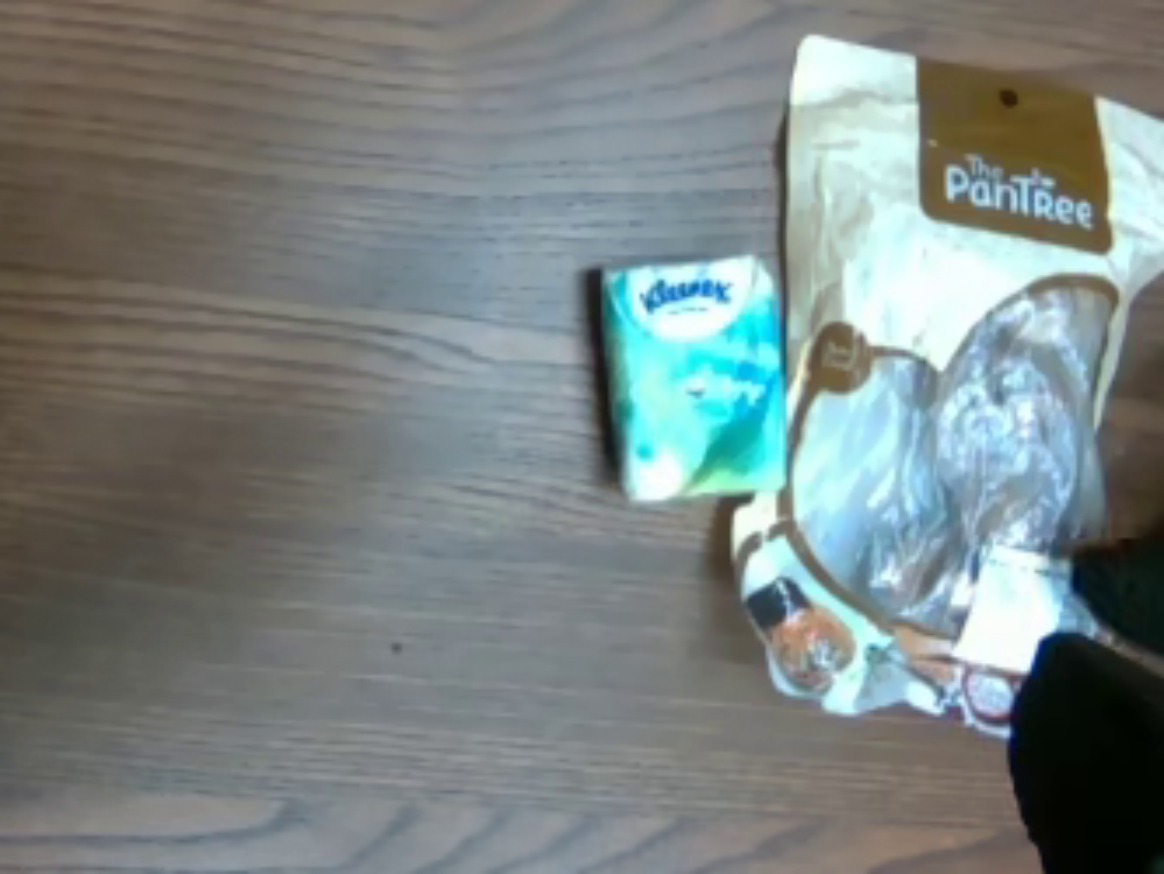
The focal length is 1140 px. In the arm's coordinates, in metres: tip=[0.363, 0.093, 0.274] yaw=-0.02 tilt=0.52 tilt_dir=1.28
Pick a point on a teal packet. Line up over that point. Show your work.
Teal packet: pixel (693, 312)
Going straight down, the gripper lands at: (342, 415)
Gap right in the image ≈ 0.107 m
Gap up in the image ≈ 0.035 m
Image right, in the arm's axes = (cos(yaw), sin(yaw)) = (cos(-0.02), sin(-0.02)) = (1.000, -0.020)
Image up, in the arm's axes = (-sin(yaw), cos(yaw)) = (0.020, 1.000)
Move = gap right × image right + gap up × image up = 0.107 × (1.000, -0.020) + 0.035 × (0.020, 1.000) = (0.108, 0.033) m
New position = tip + move = (0.363, 0.093) + (0.108, 0.033) = (0.471, 0.126) m
Distance to move = √(0.108² + 0.033²) = 0.113 m
Lined up to begin with (within 0.02 m)? 0.113 ≥ 0.02, so no
